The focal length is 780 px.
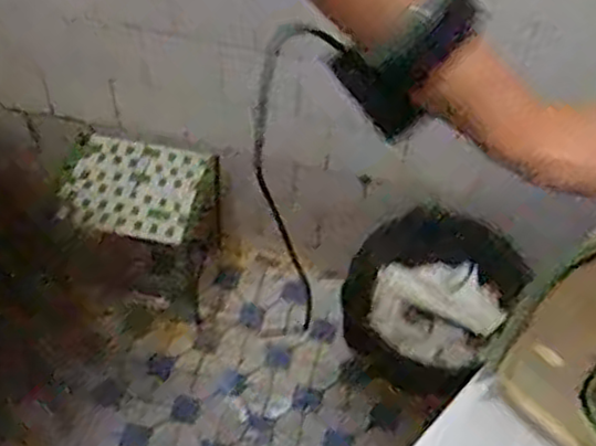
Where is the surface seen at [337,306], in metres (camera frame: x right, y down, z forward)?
(0.063, 0.132, 1.244)

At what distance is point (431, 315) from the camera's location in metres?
1.123

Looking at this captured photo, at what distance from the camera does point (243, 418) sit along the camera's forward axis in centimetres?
121.2

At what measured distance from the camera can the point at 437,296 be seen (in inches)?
44.24

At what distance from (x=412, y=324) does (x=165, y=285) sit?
419 mm

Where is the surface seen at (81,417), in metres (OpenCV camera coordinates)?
(-0.328, 0.295, 1.175)

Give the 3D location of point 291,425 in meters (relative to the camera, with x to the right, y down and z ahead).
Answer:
(-0.010, 0.311, 1.199)

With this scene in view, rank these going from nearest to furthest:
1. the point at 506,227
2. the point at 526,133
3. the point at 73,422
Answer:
the point at 526,133 < the point at 506,227 < the point at 73,422

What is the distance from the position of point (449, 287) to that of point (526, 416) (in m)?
0.421

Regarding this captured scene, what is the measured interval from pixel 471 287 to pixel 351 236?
202mm

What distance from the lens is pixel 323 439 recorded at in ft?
3.867

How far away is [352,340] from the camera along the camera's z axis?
4.008 ft

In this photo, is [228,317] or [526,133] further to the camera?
[228,317]

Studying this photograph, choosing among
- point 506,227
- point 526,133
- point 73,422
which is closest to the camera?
point 526,133

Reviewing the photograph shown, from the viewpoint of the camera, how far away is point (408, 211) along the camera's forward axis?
1.158 m

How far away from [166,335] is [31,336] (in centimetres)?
21.0

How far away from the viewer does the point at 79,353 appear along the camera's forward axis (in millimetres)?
1223

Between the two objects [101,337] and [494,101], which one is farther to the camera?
[101,337]

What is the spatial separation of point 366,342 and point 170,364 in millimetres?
314

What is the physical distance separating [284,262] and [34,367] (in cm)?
43.0

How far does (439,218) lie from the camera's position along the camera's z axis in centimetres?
116.1

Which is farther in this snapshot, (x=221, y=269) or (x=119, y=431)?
(x=221, y=269)

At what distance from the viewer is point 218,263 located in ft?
4.287
